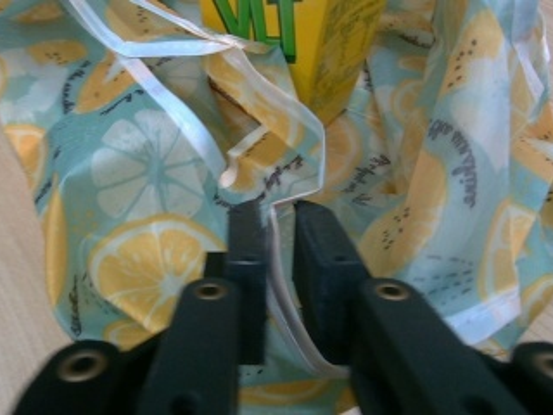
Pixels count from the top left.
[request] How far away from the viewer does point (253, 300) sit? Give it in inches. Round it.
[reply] 3 inches.
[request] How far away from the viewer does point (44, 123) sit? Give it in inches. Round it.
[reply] 7 inches.
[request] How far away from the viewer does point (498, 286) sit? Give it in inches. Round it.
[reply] 4 inches.
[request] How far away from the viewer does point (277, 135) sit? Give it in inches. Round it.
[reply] 6 inches.
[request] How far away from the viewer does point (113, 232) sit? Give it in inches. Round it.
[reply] 5 inches.
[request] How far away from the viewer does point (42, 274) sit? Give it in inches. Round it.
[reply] 6 inches.
